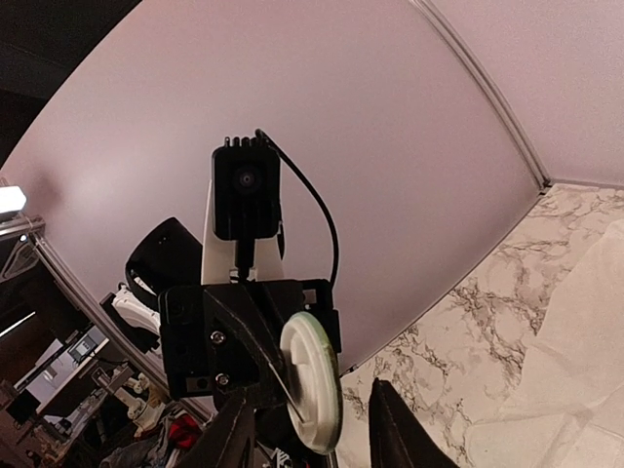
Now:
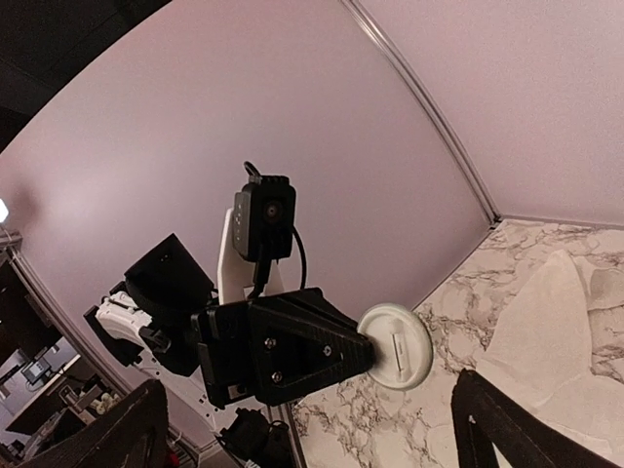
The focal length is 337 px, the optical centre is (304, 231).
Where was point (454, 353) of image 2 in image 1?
[501, 336]
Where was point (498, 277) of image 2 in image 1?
[550, 249]
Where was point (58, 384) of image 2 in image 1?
[90, 367]
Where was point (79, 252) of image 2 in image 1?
[101, 234]
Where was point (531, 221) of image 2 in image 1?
[585, 186]
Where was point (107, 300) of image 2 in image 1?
[124, 287]
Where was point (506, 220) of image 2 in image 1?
[557, 185]
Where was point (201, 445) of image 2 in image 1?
hidden
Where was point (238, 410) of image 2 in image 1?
hidden
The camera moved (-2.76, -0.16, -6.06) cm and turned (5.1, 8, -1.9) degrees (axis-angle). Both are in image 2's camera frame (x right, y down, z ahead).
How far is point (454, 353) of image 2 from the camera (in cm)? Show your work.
Same point in image 1: (501, 336)
Lens distortion: too large to triangulate
Depth ≈ 52.8 cm
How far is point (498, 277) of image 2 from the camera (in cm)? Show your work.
Same point in image 1: (550, 249)
Lens distortion: too large to triangulate
Depth ≈ 60.7 cm
